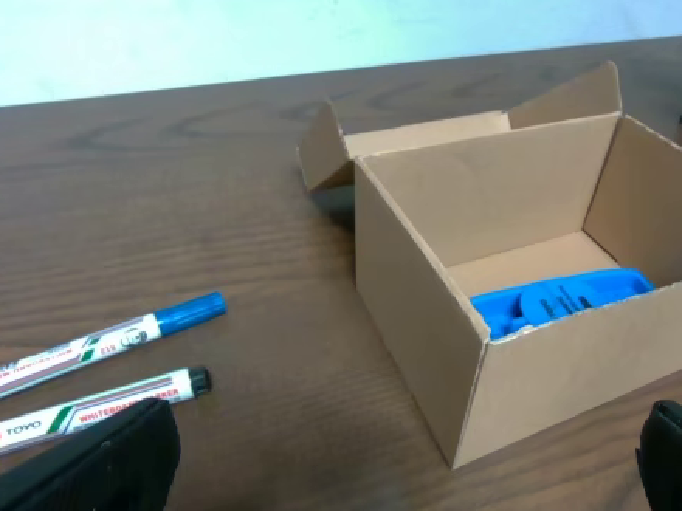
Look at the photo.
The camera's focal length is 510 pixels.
### Compute the depth of pixel x=237, y=394 in camera coordinates.
(1) 167 millimeters (2) 277 millimeters
2

### What depth would a depth sensor at the camera report for pixel x=509, y=58?
(1) 419 millimeters (2) 659 millimeters
2

### How far does pixel x=39, y=465 lie from the point of view of this shot?
(1) 133 millimeters (2) 73 millimeters
2

### Okay, how far behind pixel x=557, y=290 does pixel x=140, y=164 sit?
(1) 40 millimeters (2) 106 millimeters (3) 65 millimeters (4) 172 millimeters
4

### Length of the straight line joining pixel x=237, y=394 and pixel x=557, y=290?
(1) 315 millimeters (2) 113 millimeters (3) 527 millimeters (4) 189 millimeters
4

### Say how far pixel x=509, y=58 is from pixel x=98, y=465.
(1) 705 millimeters (2) 2315 millimeters (3) 1277 millimeters (4) 389 millimeters
1

### Say which is nearer to the lens: pixel x=346, y=350 or pixel x=98, y=465.
(1) pixel x=346, y=350 (2) pixel x=98, y=465
2

